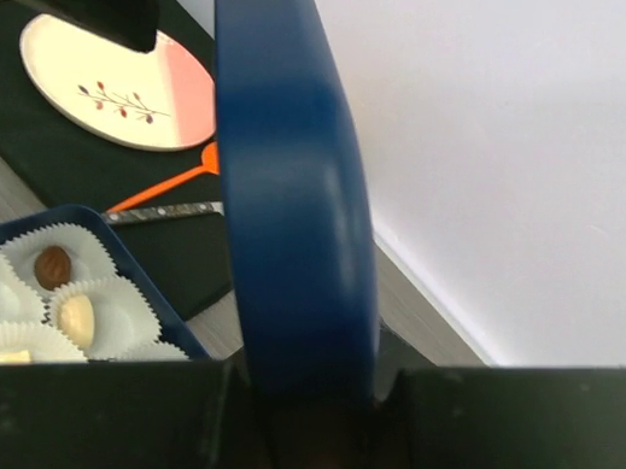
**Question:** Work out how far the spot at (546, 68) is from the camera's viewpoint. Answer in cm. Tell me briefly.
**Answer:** Seen from the camera, the spot at (546, 68) lies at a depth of 47.5 cm.

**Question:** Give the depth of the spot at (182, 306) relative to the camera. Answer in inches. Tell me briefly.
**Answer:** The camera is separated from the spot at (182, 306) by 15.8 in.

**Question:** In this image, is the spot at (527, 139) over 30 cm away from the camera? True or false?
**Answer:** True.

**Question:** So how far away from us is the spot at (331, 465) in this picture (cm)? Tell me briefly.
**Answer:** From where the picture was taken, the spot at (331, 465) is about 7.1 cm away.

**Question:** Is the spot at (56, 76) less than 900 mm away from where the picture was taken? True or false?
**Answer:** True.

